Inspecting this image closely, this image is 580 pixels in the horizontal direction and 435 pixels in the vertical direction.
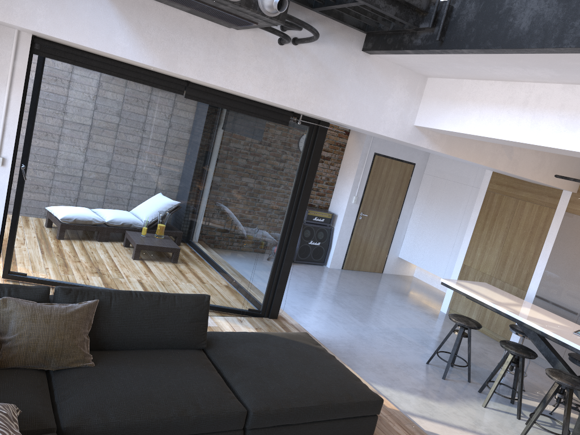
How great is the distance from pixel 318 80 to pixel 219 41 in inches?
35.2

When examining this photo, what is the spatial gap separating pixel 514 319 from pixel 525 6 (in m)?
3.14

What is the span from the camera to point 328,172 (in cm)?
878

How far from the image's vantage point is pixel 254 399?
2869mm

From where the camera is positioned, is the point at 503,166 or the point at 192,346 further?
the point at 503,166

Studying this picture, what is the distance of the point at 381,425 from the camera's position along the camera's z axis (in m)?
3.65

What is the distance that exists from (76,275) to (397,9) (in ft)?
11.6

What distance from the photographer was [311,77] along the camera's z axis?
403 centimetres

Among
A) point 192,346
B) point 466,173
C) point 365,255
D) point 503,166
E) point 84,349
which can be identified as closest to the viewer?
point 84,349

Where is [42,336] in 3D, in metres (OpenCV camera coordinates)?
(-1.27, 0.57, 2.58)

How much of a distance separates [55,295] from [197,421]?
3.52 feet

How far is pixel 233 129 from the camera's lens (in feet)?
15.3

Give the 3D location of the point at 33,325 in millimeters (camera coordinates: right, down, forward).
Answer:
(-1318, 515, 2583)

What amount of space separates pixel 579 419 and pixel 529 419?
0.47 metres

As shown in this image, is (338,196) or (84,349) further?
(338,196)

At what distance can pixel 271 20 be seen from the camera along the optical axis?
3025mm

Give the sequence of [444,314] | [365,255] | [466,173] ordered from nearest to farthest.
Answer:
[444,314], [466,173], [365,255]

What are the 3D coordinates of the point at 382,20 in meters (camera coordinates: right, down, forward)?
(0.70, -1.55, 3.80)

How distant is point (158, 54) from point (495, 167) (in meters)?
3.77

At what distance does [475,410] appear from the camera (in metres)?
4.75

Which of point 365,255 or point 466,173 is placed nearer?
point 466,173

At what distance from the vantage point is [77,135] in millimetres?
4362

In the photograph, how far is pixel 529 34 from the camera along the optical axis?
290 cm
